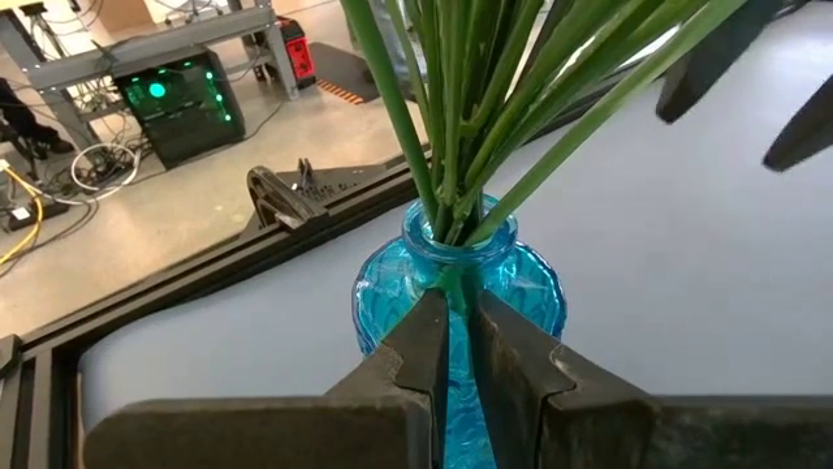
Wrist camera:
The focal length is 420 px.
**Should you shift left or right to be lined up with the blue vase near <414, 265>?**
Left.

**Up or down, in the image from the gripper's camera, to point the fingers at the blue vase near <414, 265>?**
Up.

